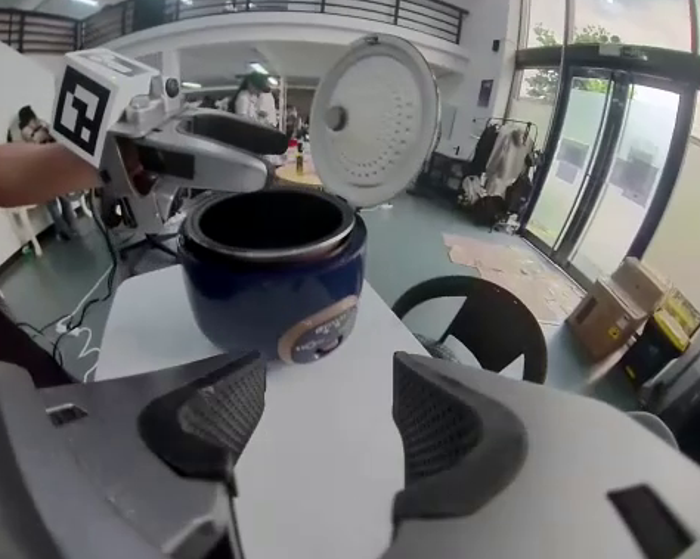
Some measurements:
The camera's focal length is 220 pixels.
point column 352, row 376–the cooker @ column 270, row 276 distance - 0.24 m
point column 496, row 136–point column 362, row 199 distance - 3.69 m
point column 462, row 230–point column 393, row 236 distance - 1.13 m
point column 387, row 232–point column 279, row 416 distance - 2.43 m
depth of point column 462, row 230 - 2.87 m
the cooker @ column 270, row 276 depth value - 0.23 m
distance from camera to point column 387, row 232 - 2.55 m
